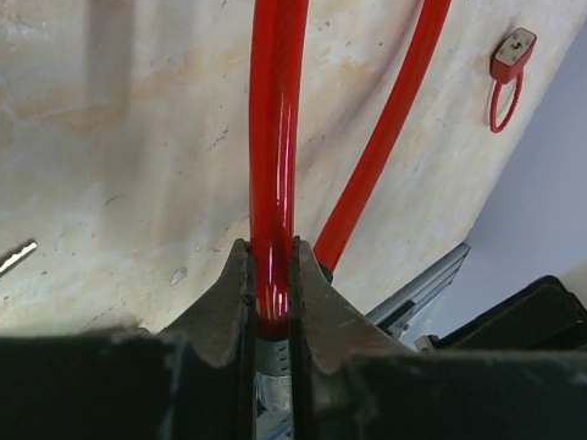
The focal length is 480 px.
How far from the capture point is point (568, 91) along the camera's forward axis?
0.646m

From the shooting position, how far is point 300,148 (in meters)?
0.226

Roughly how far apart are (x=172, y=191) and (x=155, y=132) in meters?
0.028

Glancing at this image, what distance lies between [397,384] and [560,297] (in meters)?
0.249

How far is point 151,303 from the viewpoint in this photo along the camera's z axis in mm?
201

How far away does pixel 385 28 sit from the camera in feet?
0.747

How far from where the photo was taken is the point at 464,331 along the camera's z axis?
0.269m

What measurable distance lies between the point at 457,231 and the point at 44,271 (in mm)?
586

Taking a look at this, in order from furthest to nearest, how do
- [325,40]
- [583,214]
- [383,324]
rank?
[583,214] → [383,324] → [325,40]

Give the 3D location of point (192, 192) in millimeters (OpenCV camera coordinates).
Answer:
(-39, -11, 182)

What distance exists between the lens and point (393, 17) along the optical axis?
0.748ft

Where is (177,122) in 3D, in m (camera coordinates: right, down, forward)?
(-0.039, -0.033, 0.157)

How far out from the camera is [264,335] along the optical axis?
13.7 centimetres

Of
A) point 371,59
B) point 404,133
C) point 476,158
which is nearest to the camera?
point 371,59

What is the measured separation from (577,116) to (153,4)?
2.220 ft

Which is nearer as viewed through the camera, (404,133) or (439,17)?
(439,17)

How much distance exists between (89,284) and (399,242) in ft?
1.108

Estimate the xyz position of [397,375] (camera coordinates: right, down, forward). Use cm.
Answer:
(0.7, 1.1, 3.5)

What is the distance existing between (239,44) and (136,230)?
7.5 cm

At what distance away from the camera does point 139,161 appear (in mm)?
153

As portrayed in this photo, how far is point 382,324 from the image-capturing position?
57.4cm

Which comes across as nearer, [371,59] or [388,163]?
[371,59]

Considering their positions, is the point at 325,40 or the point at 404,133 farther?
the point at 404,133
